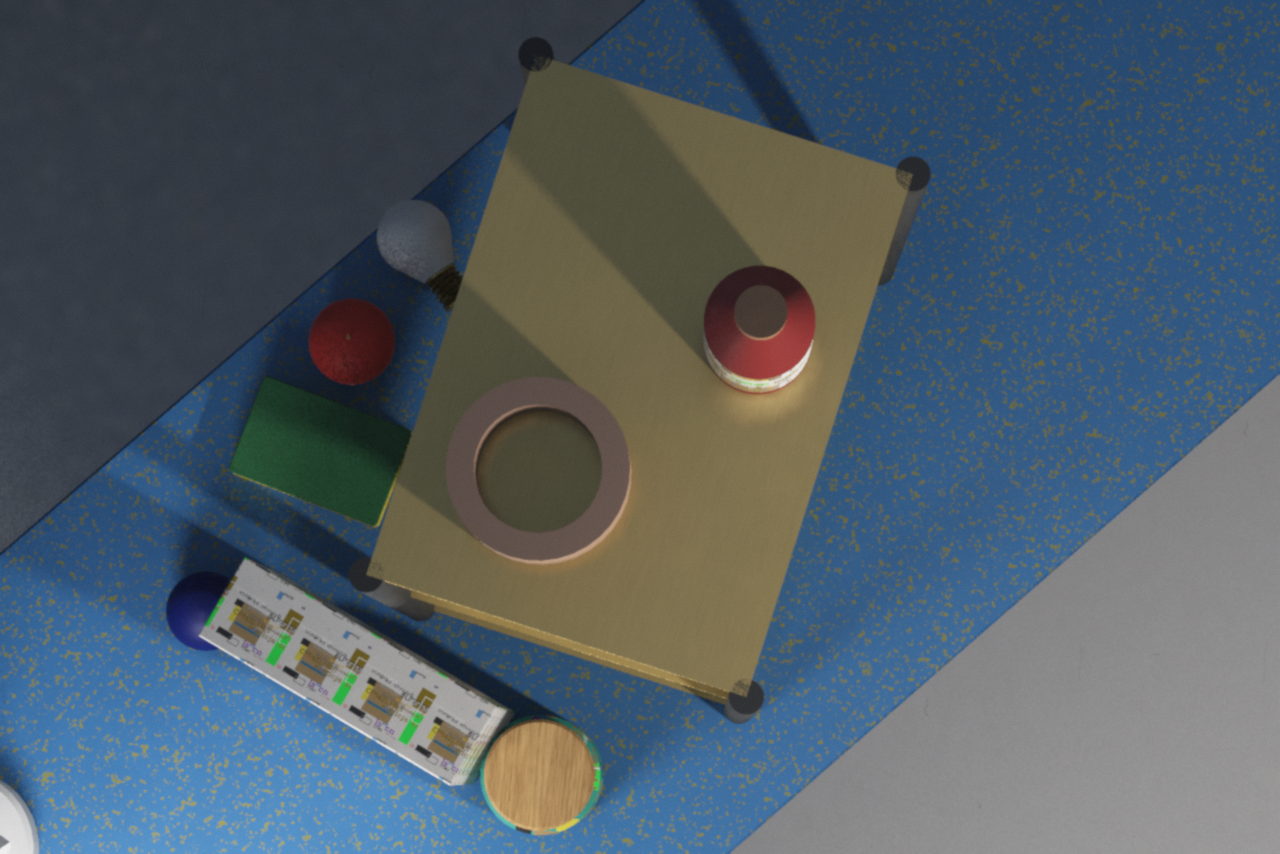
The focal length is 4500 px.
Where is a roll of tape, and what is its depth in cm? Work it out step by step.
Position in the image: (506, 409)
Endpoints: (538, 377), (538, 563)
Size in pixels = 563 - 377 = 186 px
Actual size ≈ 11.0 cm
Distance = focal length × actual size / size in pixels = 4500 × 11.0 / 186 = 266.1 cm
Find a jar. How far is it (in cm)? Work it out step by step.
Position in the image: (541, 775)
Endpoints: (498, 732), (584, 817)
Size in pixels = √((584 - 498)² + (817 - 732)²) = 121 px
Actual size ≈ 8.3 cm
Distance = focal length × actual size / size in pixels = 4500 × 8.3 / 121 = 308.7 cm
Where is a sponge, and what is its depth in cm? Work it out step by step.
Position in the image: (321, 451)
Endpoints: (302, 499), (339, 403)
Size in pixels = √((339 - 302)² + (499 - 403)²) = 103 px
Actual size ≈ 7.3 cm
Distance = focal length × actual size / size in pixels = 4500 × 7.3 / 103 = 318.9 cm
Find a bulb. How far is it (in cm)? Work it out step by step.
Position in the image: (421, 247)
Endpoints: (407, 274), (448, 225)
Size in pixels = √((448 - 407)² + (274 - 225)²) = 64 px
Actual size ≈ 4.6 cm
Distance = focal length × actual size / size in pixels = 4500 × 4.6 / 64 = 323.4 cm
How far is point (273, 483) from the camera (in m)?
3.211
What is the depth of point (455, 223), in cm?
325.1
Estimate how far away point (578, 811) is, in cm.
307.3
